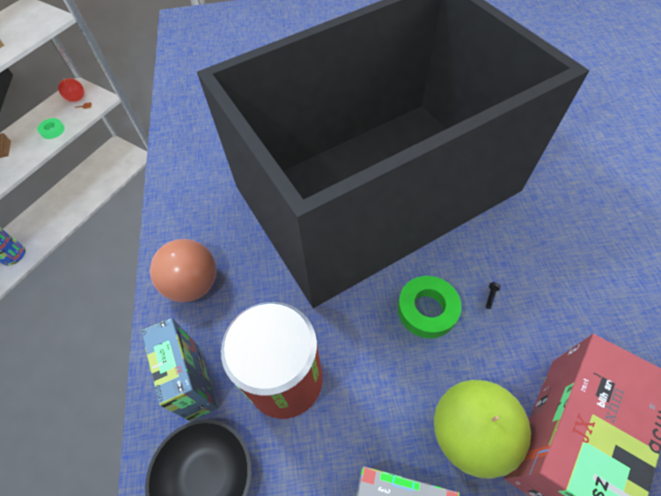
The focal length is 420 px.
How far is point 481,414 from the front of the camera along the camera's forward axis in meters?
0.329

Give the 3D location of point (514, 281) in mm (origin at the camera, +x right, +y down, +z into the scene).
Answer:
(201, 37, 464)

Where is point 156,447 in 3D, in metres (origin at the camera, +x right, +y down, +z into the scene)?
(-0.162, 0.184, 0.387)

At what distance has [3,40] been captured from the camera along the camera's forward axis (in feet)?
3.440

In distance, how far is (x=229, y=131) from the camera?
39.6cm

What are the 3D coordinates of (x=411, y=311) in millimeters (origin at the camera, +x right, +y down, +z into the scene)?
(82, 64, 429)

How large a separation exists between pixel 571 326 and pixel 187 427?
38.9 cm

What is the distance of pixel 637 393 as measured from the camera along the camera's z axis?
1.060 ft

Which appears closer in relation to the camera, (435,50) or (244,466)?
(244,466)

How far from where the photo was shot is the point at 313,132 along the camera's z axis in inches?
20.90

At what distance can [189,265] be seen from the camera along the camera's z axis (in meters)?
0.417

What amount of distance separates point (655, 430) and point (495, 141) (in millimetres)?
258

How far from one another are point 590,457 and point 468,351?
0.139 metres

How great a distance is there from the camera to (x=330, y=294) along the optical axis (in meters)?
0.451

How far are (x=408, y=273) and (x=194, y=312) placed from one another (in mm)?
239

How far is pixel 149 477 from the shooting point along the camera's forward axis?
35.3 cm

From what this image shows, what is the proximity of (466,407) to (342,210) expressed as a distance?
0.605ft

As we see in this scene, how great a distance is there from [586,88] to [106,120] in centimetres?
150.9

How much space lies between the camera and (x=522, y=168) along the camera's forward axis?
473 millimetres
